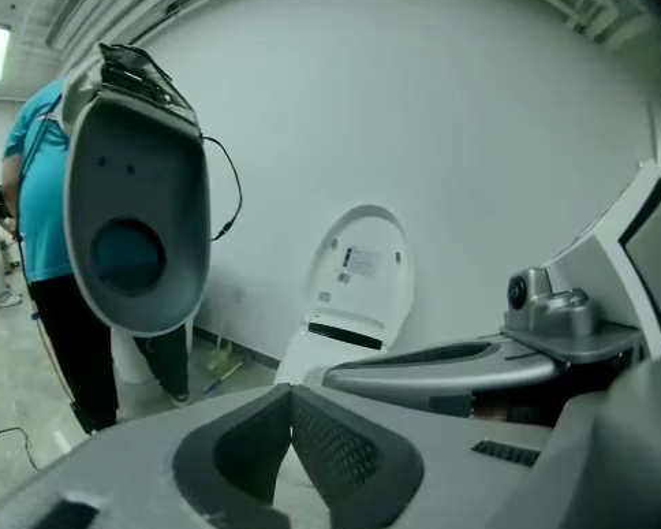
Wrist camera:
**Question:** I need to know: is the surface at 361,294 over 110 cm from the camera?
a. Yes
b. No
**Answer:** b.

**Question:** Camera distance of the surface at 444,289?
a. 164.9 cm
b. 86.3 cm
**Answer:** b.

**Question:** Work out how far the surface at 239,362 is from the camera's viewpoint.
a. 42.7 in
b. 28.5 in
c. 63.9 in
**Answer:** a.

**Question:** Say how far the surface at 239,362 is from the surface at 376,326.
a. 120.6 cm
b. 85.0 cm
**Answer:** b.

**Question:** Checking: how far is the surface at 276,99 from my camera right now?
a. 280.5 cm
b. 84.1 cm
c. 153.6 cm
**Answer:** b.

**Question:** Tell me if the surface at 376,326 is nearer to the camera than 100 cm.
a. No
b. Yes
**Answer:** b.

